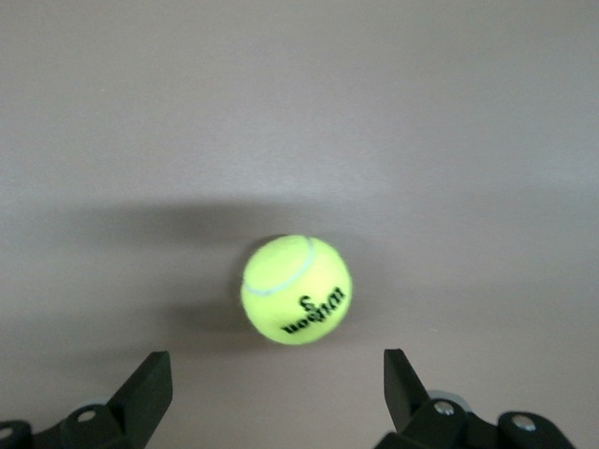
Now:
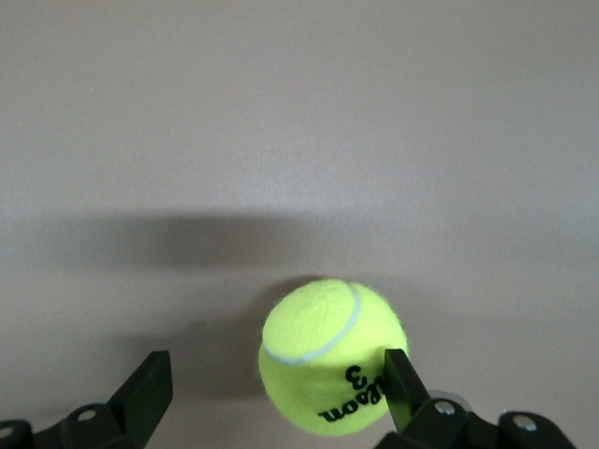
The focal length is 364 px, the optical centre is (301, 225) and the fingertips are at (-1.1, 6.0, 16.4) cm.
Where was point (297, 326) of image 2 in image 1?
[266, 269]
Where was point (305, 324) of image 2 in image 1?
[272, 267]
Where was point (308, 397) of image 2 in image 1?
[274, 317]
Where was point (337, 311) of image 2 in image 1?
[296, 258]
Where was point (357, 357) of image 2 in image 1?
[309, 290]
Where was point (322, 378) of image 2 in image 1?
[283, 304]
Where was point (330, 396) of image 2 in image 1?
[289, 316]
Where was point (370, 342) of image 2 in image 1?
[320, 280]
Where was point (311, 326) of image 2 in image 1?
[276, 269]
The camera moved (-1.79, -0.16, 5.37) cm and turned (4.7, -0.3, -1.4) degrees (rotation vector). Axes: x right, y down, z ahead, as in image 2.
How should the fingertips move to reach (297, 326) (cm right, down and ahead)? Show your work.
Same point in image 1: (266, 269)
Lens distortion: small
With the camera's turn undone = (266, 269) rotated by (-4.7, 0.3, 1.4) degrees = (266, 299)
Parallax in x = 266 - 297 = -31 px
Pixels from centre = 266 - 301 = -35 px
Depth = (focal length * move right - pixels from centre * move ahead) / parallax = (364 * (-1.79) - (-35) * 5.37) / (-31) = (-651.56 - (-187.95)) / (-31) = -463.61 / (-31) = 15.0 cm
Right of the camera = (x - centre x) * depth / focal length = (297 - 301) * 15.0 / 364 = -0.2 cm
Down from the camera = (y - centre y) * depth / focal length = (326 - 225) * 15.0 / 364 = 4.2 cm
From the fingertips = (right, down, depth) - fingertips = (-0.2, 4.2, 15.0) - (-1.1, 6.0, 16.4) = (0.9, -1.8, -1.4) cm
Between the fingers? no
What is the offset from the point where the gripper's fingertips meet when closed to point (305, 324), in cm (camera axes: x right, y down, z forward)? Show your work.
Same point in image 1: (272, 267)
Lens distortion: small
With the camera's turn undone = (272, 267) rotated by (-4.7, 0.3, 1.4) degrees = (272, 297)
Parallax in x = 272 - 305 = -33 px
Pixels from centre = 272 - 301 = -29 px
Depth = (focal length * move right - pixels from centre * move ahead) / parallax = (364 * (-1.79) - (-29) * 5.37) / (-33) = (-651.56 - (-155.73)) / (-33) = -495.83 / (-33) = 15.0 cm
Right of the camera = (x - centre x) * depth / focal length = (305 - 301) * 15.0 / 364 = 0.2 cm
Down from the camera = (y - centre y) * depth / focal length = (324 - 225) * 15.0 / 364 = 4.1 cm
From the fingertips = (right, down, depth) - fingertips = (0.2, 4.1, 15.0) - (-1.1, 6.0, 16.4) = (1.3, -1.9, -1.4) cm
Between the fingers? no
